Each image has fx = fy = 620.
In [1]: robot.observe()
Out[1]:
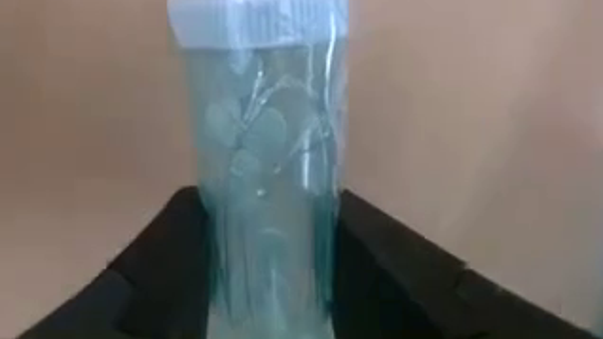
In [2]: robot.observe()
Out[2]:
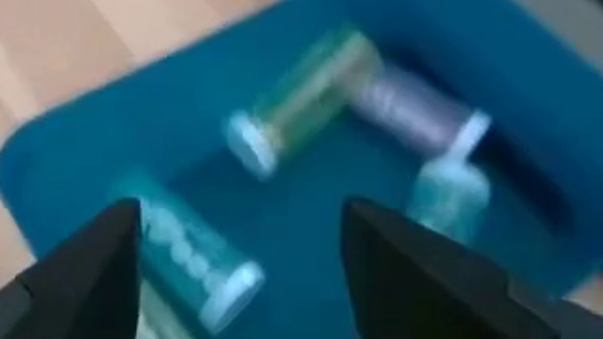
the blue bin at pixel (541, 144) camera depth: 24.9 cm.
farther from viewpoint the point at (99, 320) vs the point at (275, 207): The point at (275, 207).
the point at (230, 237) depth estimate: 24.0 cm.
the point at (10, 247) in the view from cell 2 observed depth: 22.3 cm.
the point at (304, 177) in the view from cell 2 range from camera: 25.9 cm.
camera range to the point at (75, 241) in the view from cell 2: 8.4 cm.
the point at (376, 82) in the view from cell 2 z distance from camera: 26.1 cm.
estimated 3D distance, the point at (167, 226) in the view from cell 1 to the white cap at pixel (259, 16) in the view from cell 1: 3.5 cm.
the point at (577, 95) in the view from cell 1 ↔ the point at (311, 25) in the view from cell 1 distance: 11.1 cm.
